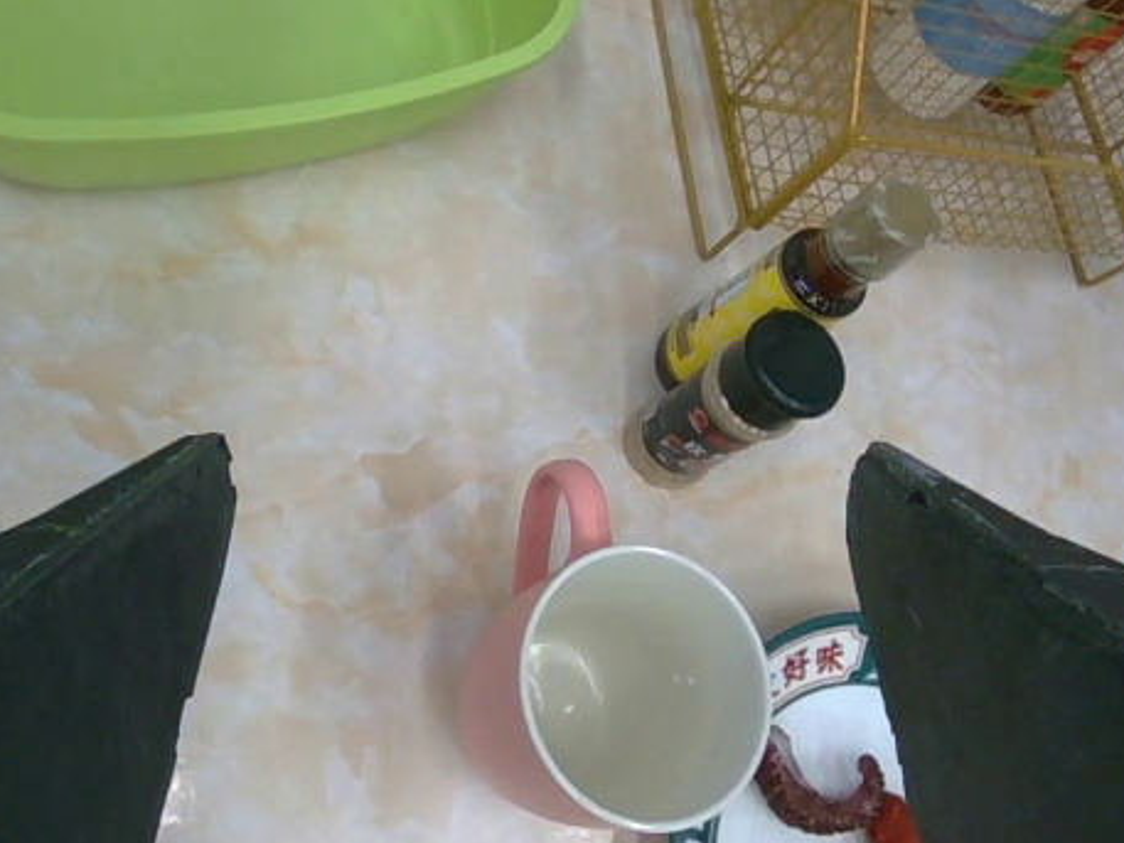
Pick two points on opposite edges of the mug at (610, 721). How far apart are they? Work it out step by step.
True size ~ 8.3 cm
Endpoints: (576, 825), (667, 552)
Apparent size = sqrt((667 - 576)**2 + (825 - 552)**2) = 288 px
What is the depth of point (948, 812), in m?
0.112
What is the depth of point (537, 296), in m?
0.472
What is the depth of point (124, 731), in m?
0.112
